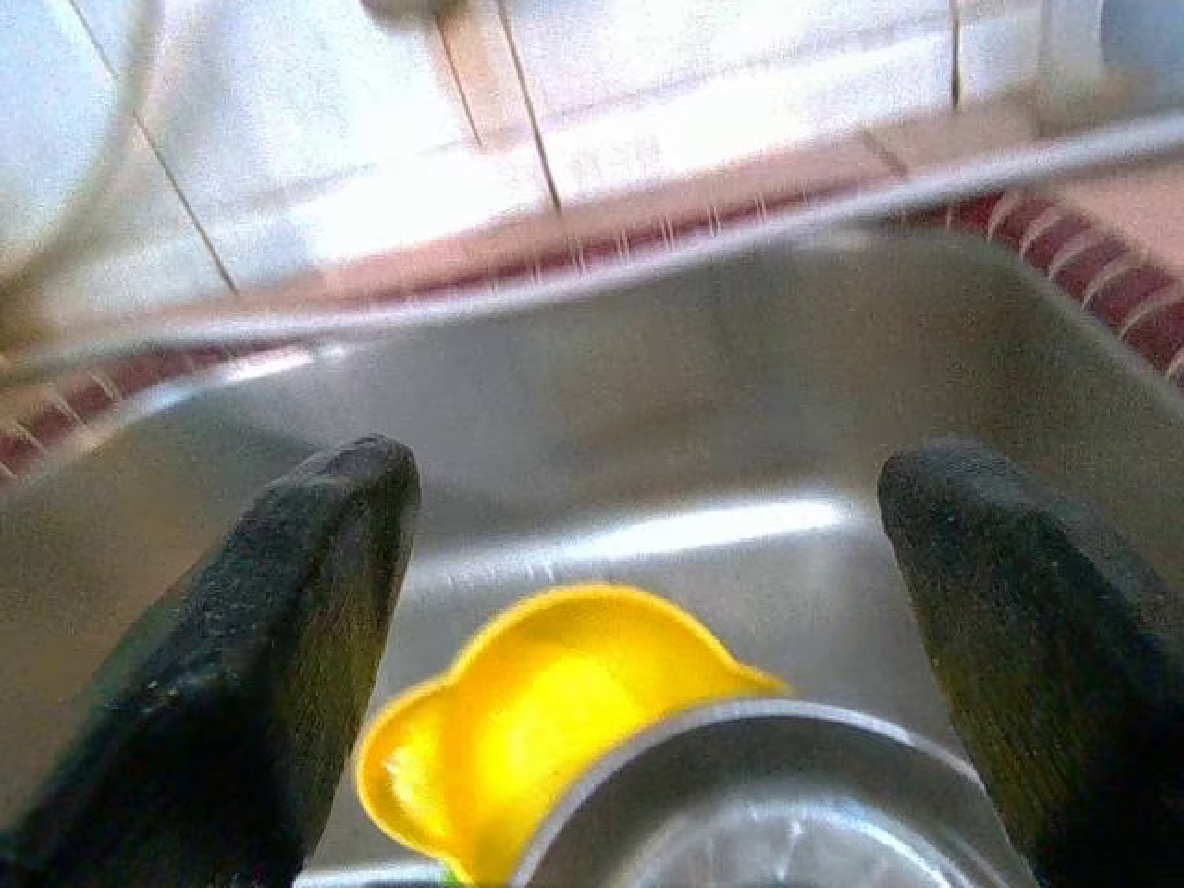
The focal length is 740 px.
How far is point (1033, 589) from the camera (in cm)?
6.7
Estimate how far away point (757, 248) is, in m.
0.280
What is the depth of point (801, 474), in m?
0.335
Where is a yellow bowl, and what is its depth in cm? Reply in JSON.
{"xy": [539, 713], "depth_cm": 26.6}
